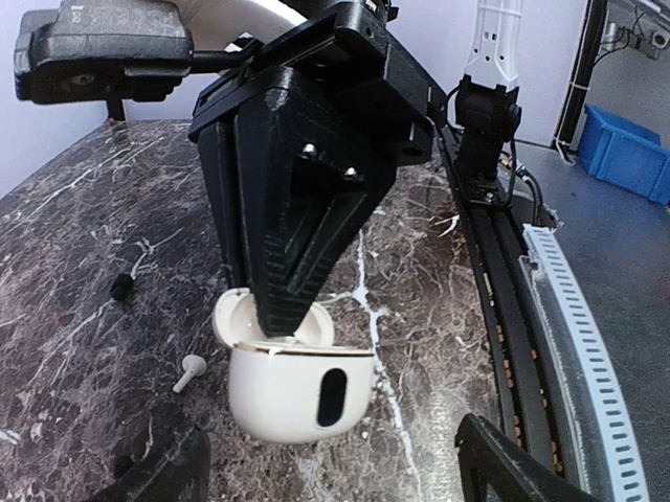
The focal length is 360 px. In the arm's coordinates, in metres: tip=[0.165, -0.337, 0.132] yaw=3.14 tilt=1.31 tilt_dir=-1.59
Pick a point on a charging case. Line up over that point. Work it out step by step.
Charging case: pixel (298, 389)
Going straight down, the gripper lands: below the picture
Offset right in the picture ~ -0.011 m
Offset up in the picture ~ 0.011 m
Picture right, in the arm's axes = (cos(yaw), sin(yaw)) = (cos(3.14), sin(3.14)) = (-1.000, 0.002)
Picture up, in the arm's axes = (-sin(yaw), cos(yaw)) = (-0.002, -1.000)
Move = offset right * picture right + offset up * picture up = -0.011 * (-1.000, 0.002) + 0.011 * (-0.002, -1.000) = (0.011, -0.011) m
New position = tip + move = (0.165, -0.337) + (0.011, -0.011) = (0.176, -0.348) m
Distance to move = sqrt(0.011**2 + (-0.011)**2) = 0.016 m
Lined up before the move (within 0.02 m)? 0.016 < 0.02, so yes
